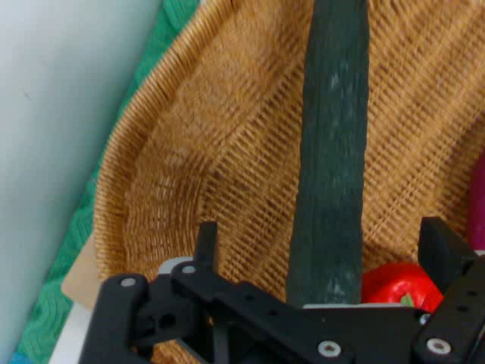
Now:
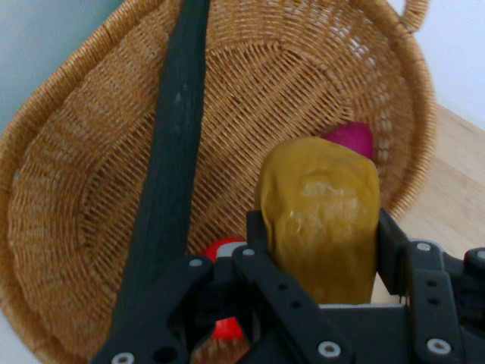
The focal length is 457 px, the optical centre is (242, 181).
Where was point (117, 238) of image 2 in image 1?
[244, 254]
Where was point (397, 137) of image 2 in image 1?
out of view
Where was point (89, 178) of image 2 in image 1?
[203, 182]
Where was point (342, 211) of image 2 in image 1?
out of view
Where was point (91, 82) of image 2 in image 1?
[205, 64]
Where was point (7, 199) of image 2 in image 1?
[119, 221]
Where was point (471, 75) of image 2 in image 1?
out of view
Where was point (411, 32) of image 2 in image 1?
out of view
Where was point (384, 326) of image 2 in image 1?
on the gripper
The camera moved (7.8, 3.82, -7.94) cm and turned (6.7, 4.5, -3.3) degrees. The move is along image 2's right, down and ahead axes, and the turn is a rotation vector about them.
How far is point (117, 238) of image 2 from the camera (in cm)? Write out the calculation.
In image 1: (244, 254)
Lens distortion: small
Corrected for the turn = (244, 254) rotated by (-6.7, -4.5, 3.3) degrees = (202, 309)
Parallax in x = 202 - 117 = 85 px
Pixels from centre = 202 - 242 = -40 px
Depth = (focal length * move right - pixels from centre * move ahead) / parallax = (457 * 7.8 - (-40) * (-7.94)) / 85 = (3564.6 - 317.6) / 85 = 3247 / 85 = 38.2 cm
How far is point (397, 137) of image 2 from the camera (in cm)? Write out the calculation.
In image 1: out of view, so can't triangulate
Depth ≈ 37.6 cm
